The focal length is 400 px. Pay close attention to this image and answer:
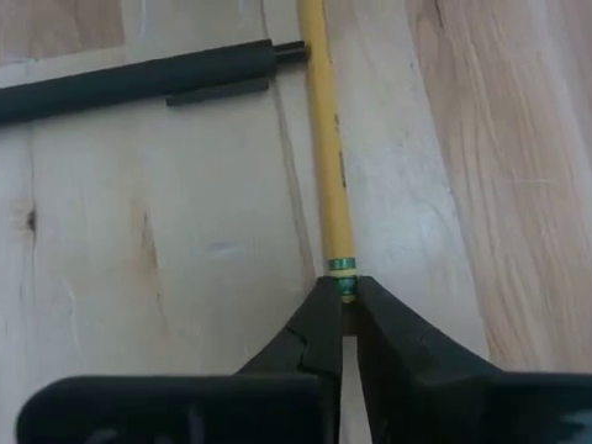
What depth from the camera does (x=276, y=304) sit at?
0.370ft

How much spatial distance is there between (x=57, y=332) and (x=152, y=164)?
0.054 metres

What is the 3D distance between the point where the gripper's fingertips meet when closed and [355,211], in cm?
2.4

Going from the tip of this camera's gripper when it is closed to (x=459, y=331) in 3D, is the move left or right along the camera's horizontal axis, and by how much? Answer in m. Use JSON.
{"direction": "right", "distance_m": 0.033}

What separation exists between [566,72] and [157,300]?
142mm

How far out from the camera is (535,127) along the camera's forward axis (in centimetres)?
12.0

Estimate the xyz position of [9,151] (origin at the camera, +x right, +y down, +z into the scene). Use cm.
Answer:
(-8.5, -2.1, 11.9)

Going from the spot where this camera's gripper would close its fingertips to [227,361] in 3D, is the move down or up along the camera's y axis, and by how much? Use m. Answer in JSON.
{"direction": "down", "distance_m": 0.020}

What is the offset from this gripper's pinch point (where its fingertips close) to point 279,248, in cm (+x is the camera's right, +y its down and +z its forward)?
(-1.8, -1.2, 0.6)

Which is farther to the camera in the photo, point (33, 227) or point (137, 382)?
point (33, 227)

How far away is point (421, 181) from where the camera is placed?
11.7cm

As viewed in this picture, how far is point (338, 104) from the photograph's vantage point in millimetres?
121

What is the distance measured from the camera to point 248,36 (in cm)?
12.4

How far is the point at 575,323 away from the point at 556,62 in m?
0.080

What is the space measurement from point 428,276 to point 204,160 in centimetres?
7.3

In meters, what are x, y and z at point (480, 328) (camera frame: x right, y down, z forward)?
(0.052, 0.030, 0.112)

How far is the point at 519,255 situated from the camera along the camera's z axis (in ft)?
0.375

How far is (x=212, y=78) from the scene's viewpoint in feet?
0.386

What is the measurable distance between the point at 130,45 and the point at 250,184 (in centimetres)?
5.8

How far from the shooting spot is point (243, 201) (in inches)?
4.60

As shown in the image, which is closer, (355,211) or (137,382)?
(137,382)

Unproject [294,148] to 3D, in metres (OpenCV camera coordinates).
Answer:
(-0.001, -0.022, 0.119)

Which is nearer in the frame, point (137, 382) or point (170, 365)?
point (137, 382)

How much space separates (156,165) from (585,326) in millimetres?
132

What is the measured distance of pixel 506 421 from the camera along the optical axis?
3.6 cm
